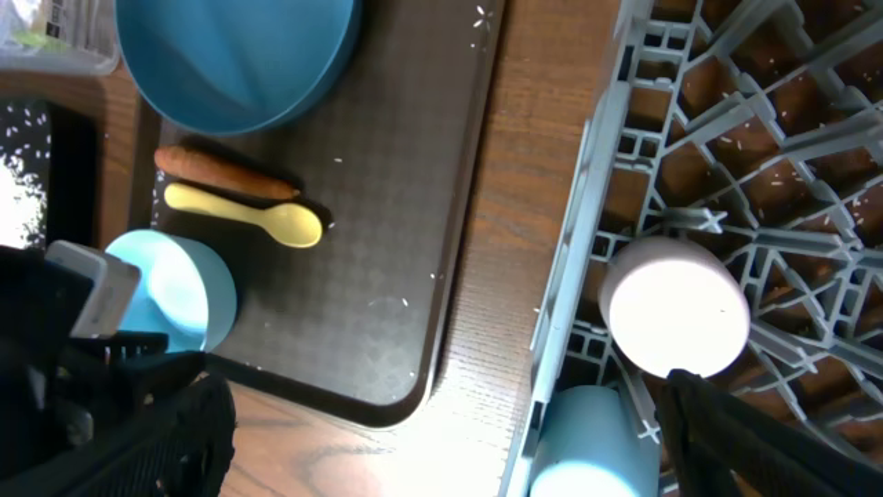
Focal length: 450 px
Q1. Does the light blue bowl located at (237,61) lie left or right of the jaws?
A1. Left

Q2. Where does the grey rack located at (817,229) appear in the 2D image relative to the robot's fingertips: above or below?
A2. Above

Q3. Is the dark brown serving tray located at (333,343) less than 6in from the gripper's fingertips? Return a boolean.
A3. False

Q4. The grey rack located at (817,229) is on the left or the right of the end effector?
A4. Right

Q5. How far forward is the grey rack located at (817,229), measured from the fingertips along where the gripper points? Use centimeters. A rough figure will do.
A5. About 17cm

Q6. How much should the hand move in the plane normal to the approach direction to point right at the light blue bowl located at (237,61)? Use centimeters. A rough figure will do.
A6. Left by 17cm; up by 6cm

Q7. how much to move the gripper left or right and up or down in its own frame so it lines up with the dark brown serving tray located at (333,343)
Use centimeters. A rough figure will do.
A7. Left by 9cm; down by 15cm

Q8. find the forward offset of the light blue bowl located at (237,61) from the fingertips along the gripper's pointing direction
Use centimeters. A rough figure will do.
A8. About 32cm

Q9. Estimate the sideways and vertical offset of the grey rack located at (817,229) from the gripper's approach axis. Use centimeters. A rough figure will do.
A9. Right by 23cm; down by 3cm

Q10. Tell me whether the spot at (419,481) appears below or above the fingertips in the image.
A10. Below

